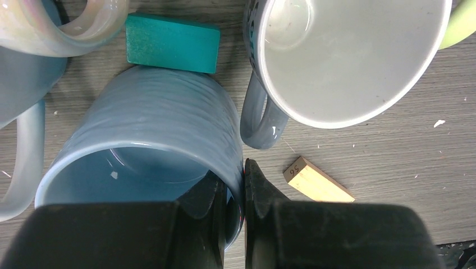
Someone says the mug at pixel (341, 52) is nearer to the camera than the wooden block at pixel (308, 179). Are they right?
Yes

With y measured upward from the image's bottom edge, which of the wooden block at pixel (308, 179) or the teal block at pixel (169, 43) comes first when sorting by y descending?
The teal block

Seen from the camera, in which direction would pushing the mug sideways first bring it nearer to the teal block at pixel (169, 43): left or right?
Left

Which side of the mug do I nudge, right or left, so it ends up closer to the middle of the image?
Right

Which sits closer to the frame's left border: the teal block at pixel (169, 43) or the wooden block at pixel (308, 179)?
The teal block

If the wooden block at pixel (308, 179) were moved to the opposite side of the gripper, would it then be to the left of the gripper from the camera's view?
Yes

